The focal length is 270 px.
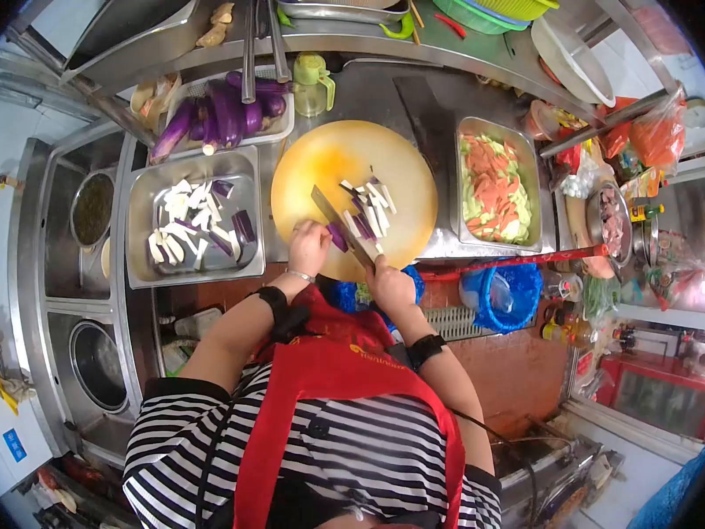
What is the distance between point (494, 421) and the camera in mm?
1466

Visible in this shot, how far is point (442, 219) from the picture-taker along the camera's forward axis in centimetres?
62.3

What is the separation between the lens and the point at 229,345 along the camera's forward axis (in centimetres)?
31.1

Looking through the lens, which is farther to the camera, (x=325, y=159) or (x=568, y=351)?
(x=568, y=351)

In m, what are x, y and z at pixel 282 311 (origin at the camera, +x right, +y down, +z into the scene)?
(-0.114, 0.077, 0.427)

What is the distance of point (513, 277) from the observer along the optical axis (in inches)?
50.83

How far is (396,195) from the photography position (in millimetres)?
578

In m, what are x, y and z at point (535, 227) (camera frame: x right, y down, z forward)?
(0.466, -0.094, 0.568)

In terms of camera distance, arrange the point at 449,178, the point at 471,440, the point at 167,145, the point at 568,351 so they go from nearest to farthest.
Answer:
the point at 471,440 < the point at 167,145 < the point at 449,178 < the point at 568,351

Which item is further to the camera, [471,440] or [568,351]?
[568,351]

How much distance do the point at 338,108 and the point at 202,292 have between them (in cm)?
122.6

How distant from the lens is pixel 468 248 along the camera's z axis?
2.140 feet

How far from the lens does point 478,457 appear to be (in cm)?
24.7

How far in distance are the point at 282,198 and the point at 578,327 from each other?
1900 millimetres

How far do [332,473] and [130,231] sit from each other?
1.896ft

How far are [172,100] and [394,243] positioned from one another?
657mm

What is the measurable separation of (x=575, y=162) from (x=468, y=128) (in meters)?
0.382

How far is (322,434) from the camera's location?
0.615ft

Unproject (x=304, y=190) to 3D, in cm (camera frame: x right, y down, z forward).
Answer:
(-10.0, -15.7, 55.1)

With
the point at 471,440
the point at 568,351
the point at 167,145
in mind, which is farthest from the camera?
the point at 568,351

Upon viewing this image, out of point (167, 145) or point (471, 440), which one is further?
point (167, 145)

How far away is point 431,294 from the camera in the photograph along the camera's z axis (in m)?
1.452

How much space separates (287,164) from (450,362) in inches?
19.90
